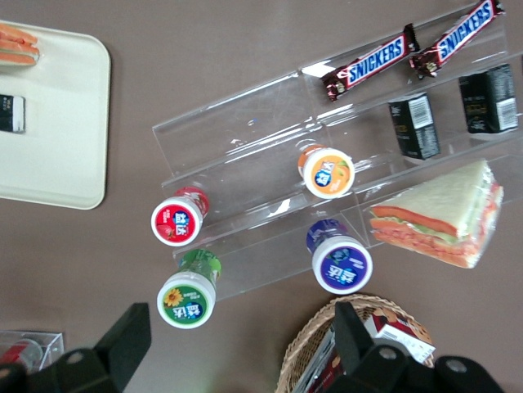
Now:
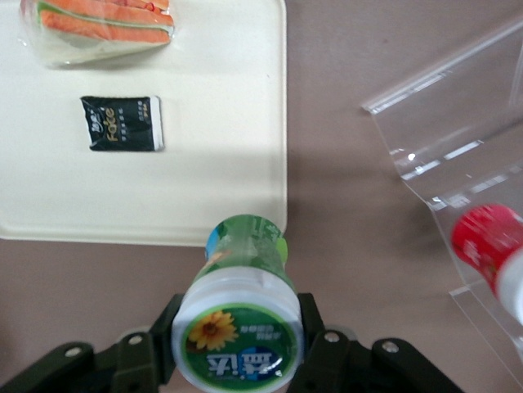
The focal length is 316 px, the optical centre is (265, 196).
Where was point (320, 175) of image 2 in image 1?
[130, 166]
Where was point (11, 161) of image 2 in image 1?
out of view
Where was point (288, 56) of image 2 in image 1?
[113, 88]
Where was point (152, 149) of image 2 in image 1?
[12, 130]
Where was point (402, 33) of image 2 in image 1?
[181, 87]
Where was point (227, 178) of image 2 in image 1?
[68, 159]
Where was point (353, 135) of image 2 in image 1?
[151, 144]
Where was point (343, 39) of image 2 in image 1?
[147, 84]
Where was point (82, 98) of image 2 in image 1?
out of view
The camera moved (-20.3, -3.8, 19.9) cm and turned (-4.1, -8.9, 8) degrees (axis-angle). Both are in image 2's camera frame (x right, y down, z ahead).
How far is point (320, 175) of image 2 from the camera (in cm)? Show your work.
In image 1: (130, 166)
Lens distortion: small
With the camera's turn undone = (130, 166) rotated by (4.1, 8.9, -8) degrees = (180, 160)
Disparity in x = 180 - 320 = -140 px
Pixels from centre = 180 - 265 = -85 px
Depth = (focal length * move right - pixels from centre * move ahead) / disparity = (316 * (-20.3) - (-85) * 19.9) / (-140) = (-6414.8 - (-1691.5)) / (-140) = -4723.3 / (-140) = 33.7 cm
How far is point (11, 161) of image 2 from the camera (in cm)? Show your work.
In image 1: out of view, so can't triangulate
Estimated depth: about 36.7 cm
